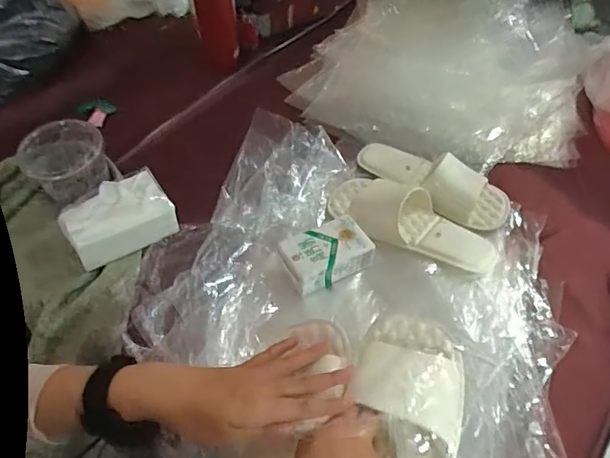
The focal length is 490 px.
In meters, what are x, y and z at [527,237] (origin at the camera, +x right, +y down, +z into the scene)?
(0.298, 0.012, 0.656)

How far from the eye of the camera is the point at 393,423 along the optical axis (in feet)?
1.363

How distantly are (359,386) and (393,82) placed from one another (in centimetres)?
49.2

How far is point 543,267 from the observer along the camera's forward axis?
2.083 ft

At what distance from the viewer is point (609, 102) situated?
2.349 feet

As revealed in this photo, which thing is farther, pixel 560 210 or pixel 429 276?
pixel 560 210

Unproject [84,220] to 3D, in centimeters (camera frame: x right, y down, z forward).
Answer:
(-27.3, -1.1, 60.7)

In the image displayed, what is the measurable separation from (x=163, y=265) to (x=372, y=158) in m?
0.338

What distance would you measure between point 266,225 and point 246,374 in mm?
260

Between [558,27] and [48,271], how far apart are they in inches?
35.51

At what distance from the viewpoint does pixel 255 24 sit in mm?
920

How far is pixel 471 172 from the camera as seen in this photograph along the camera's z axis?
27.22 inches

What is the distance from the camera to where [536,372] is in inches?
21.61

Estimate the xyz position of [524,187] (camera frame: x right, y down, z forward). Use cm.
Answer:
(32.3, -6.1, 72.0)

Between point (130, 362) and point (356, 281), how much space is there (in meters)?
0.280

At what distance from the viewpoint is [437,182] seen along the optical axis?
0.660 m

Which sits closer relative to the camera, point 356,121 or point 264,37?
point 356,121

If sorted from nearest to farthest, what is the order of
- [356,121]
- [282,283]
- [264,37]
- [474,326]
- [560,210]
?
[474,326]
[282,283]
[560,210]
[356,121]
[264,37]

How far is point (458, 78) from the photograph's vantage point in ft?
2.473

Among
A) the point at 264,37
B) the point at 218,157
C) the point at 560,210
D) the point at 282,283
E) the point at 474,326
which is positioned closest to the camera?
the point at 474,326

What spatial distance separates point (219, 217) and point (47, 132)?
0.273 metres

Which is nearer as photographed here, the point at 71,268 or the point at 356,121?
the point at 71,268

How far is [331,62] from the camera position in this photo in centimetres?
82.1
